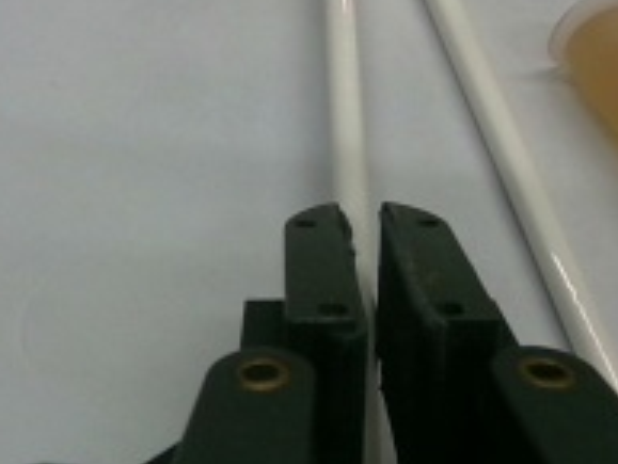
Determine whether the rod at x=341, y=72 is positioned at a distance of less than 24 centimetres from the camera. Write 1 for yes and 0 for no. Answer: 1
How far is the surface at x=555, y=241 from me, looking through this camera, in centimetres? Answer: ~13.2 centimetres
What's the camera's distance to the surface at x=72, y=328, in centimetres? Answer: ~11.8 centimetres
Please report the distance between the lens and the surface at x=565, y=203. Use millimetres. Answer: ~140 millimetres
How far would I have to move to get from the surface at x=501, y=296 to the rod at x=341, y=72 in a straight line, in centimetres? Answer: ~6.1 centimetres
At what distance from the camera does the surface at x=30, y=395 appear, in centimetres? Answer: ~11.1 centimetres
